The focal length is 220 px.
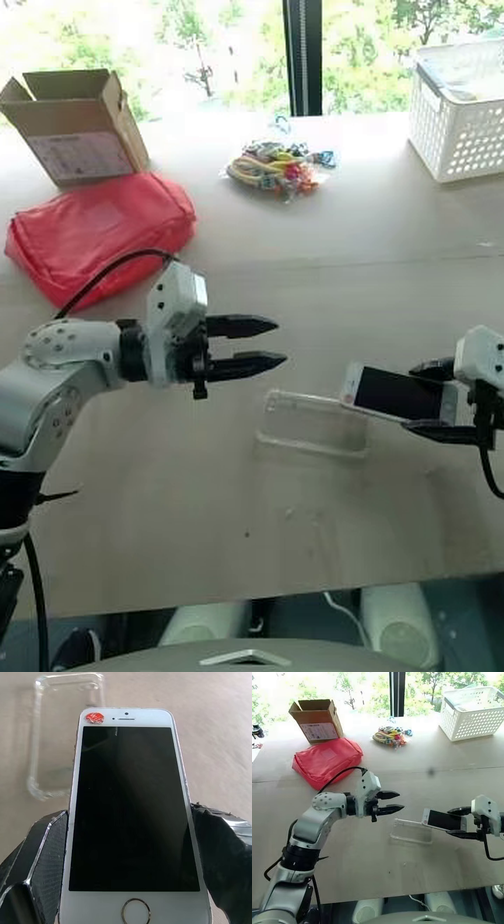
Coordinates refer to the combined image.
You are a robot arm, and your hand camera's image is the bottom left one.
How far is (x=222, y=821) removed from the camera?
79 mm

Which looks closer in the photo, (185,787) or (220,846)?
(220,846)

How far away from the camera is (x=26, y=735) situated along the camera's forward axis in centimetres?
17.0

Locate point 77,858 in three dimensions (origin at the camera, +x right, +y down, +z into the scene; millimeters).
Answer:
(-19, 24, 86)

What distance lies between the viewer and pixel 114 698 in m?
0.194

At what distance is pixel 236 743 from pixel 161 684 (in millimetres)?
87

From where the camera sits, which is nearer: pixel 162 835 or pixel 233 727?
pixel 162 835

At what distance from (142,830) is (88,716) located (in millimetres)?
74

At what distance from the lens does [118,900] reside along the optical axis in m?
0.080

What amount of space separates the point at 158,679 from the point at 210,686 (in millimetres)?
46

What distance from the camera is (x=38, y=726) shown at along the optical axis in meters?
0.175

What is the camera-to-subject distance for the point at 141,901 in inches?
3.15

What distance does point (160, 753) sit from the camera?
0.115 m

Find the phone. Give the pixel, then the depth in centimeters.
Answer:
(130,810), 9.8 centimeters

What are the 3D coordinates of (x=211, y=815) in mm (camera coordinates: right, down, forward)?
(32, 7, 86)

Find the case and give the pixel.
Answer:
(64, 738)

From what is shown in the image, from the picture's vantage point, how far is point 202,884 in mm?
85

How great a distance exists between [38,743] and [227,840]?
148 mm
